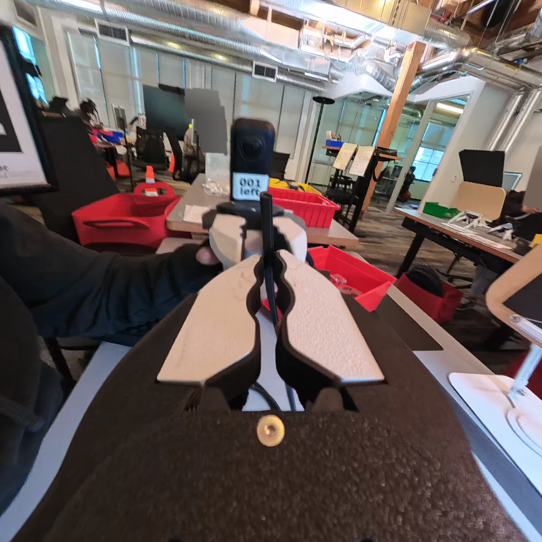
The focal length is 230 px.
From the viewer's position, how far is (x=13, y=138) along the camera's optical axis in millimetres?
498

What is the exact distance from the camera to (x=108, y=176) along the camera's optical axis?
1.064 metres

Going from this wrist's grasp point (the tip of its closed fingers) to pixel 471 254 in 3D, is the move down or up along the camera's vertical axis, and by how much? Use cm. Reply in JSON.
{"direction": "up", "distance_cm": 10.4}

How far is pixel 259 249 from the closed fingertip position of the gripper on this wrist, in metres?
0.066

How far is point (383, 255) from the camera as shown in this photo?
3.150 metres

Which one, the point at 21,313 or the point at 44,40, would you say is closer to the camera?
the point at 21,313

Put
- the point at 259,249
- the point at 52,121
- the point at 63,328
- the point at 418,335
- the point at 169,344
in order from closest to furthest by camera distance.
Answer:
the point at 169,344 < the point at 259,249 < the point at 63,328 < the point at 418,335 < the point at 52,121

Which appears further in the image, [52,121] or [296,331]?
[52,121]

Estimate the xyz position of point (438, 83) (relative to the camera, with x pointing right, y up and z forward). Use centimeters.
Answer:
(336.4, 375.5, 455.8)

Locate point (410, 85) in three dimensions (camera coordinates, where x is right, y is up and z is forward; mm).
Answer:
(2280, 3044, 3729)

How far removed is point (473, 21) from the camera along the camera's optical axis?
3265 mm

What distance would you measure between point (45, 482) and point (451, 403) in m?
0.567

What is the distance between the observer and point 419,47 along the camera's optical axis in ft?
11.376

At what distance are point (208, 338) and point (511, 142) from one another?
5.820 meters

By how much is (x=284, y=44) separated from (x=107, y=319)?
6054 millimetres

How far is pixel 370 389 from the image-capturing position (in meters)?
0.061

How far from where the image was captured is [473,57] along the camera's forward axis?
3066 millimetres

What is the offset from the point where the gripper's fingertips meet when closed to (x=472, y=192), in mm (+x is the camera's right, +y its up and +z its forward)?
(1535, 593, 1591)

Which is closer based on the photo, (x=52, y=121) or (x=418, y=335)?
(x=418, y=335)

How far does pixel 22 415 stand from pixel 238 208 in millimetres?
310

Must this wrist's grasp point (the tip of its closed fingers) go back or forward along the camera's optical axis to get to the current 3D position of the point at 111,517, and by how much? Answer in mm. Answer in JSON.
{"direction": "back", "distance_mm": 105}

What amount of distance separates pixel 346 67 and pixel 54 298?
664.4cm

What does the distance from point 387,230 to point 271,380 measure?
4.720 metres

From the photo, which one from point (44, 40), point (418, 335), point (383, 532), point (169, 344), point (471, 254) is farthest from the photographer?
point (44, 40)

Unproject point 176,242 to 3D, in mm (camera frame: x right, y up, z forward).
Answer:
(-319, 96, 771)

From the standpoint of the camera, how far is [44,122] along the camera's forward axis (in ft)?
2.709

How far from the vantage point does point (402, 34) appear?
120.19 inches
